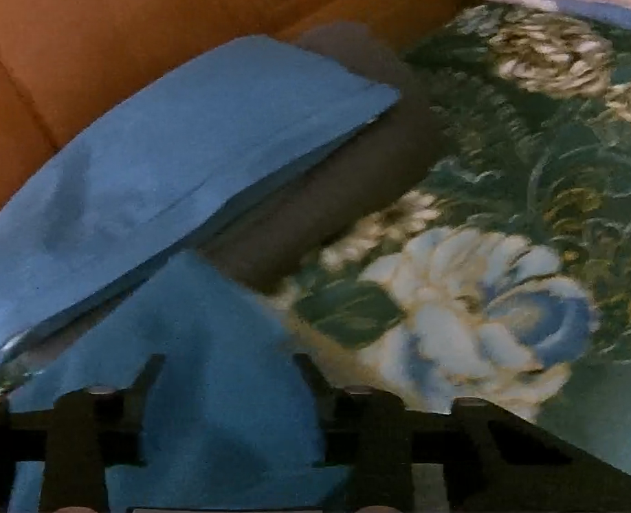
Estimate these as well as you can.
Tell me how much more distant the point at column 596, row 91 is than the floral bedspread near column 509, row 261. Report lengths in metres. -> 0.117 metres.
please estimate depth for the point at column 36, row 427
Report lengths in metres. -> 0.081 metres.
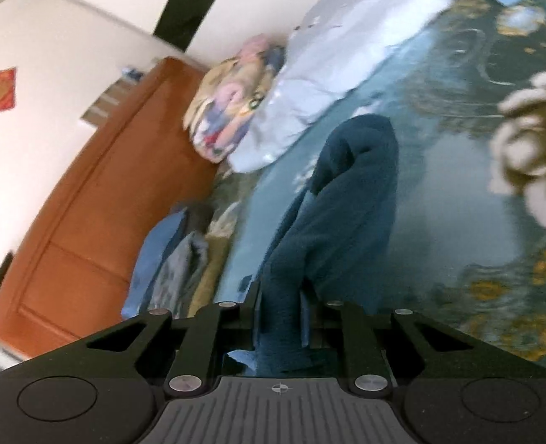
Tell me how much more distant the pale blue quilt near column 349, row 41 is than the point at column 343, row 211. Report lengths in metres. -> 0.395 metres.
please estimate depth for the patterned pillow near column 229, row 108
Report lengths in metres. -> 1.204 metres.
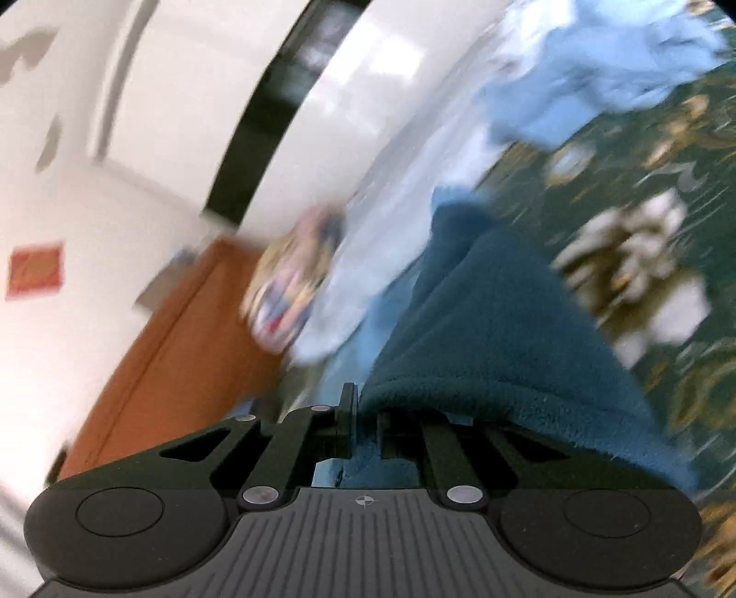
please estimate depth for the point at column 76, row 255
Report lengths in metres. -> 1.345 metres.
